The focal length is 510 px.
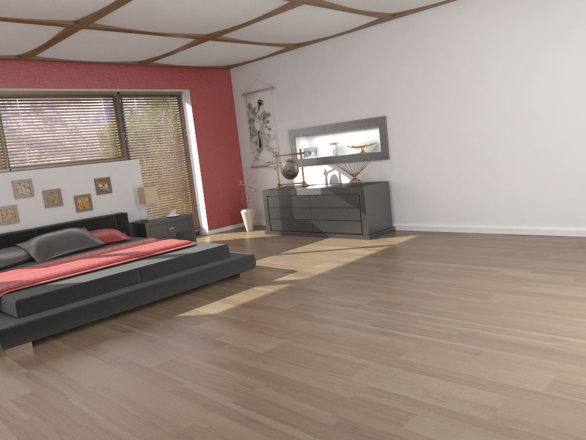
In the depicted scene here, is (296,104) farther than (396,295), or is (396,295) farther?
(296,104)

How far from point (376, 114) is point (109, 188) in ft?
11.1

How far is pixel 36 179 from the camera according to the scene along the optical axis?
5657 mm

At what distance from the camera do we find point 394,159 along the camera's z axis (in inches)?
237

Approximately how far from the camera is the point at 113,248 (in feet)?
16.2

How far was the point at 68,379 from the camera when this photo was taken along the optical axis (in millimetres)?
2778

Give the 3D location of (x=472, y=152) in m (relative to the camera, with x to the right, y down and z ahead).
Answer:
(1.89, -0.71, 5.34)

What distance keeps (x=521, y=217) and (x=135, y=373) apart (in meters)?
4.03

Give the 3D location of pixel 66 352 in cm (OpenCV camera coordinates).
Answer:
(-144, 84, 322)

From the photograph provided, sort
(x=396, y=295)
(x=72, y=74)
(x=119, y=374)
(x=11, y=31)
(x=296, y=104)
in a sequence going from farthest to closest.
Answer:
(x=296, y=104) > (x=72, y=74) > (x=11, y=31) > (x=396, y=295) > (x=119, y=374)

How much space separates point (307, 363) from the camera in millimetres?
2640

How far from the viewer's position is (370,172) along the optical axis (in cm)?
628

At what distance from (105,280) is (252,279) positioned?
1.26 m

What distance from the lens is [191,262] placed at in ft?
14.5

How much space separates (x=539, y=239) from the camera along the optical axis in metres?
4.82

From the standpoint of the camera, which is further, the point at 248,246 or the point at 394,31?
the point at 248,246

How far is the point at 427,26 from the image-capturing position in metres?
5.44

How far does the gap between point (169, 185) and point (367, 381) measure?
213 inches

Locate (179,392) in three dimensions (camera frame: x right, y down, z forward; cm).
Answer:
(-55, 84, 248)

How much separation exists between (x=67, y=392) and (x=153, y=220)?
3.83 metres

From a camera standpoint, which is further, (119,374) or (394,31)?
(394,31)

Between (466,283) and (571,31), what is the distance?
2.59 meters

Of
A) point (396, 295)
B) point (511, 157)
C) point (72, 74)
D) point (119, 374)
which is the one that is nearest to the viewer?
point (119, 374)
